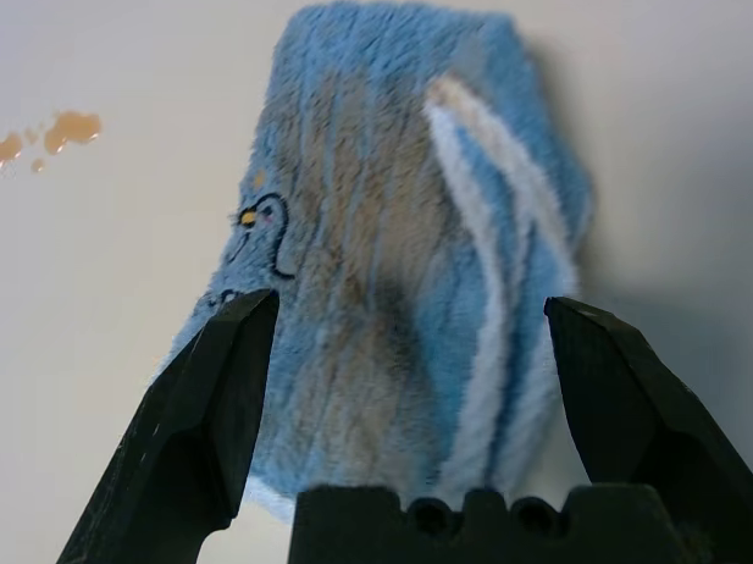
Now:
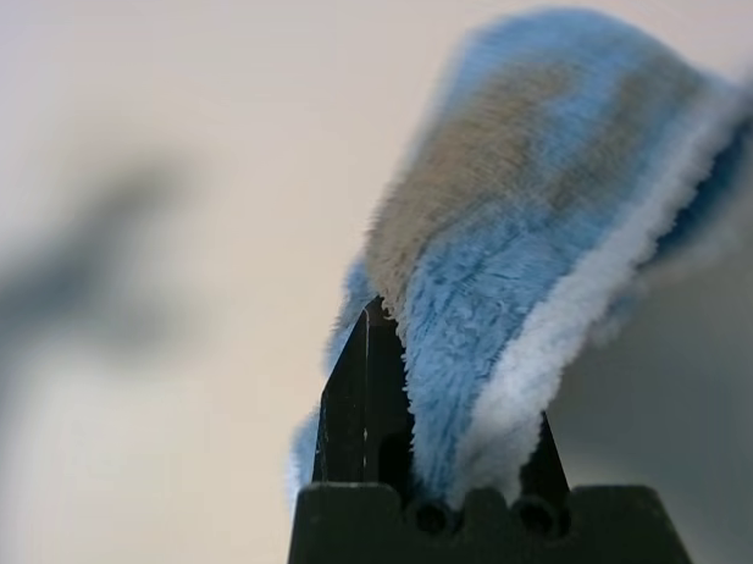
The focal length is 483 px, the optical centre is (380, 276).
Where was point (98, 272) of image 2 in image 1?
out of view
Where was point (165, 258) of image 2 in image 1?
out of view
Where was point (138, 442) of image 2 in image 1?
out of view
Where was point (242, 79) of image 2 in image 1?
out of view
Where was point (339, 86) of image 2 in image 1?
out of view
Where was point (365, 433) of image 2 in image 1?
on the gripper
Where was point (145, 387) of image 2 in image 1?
out of view
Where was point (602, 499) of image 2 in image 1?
on the gripper
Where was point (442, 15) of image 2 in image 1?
out of view
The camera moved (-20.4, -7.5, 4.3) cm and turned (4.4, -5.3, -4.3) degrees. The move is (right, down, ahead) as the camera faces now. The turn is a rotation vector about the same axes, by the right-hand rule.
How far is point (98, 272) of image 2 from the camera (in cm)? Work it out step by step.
Same point in image 1: out of view, so can't triangulate
Depth by eye ≈ 31.2 cm
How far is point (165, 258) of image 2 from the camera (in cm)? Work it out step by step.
Same point in image 1: out of view, so can't triangulate
Depth by eye ≈ 29.4 cm
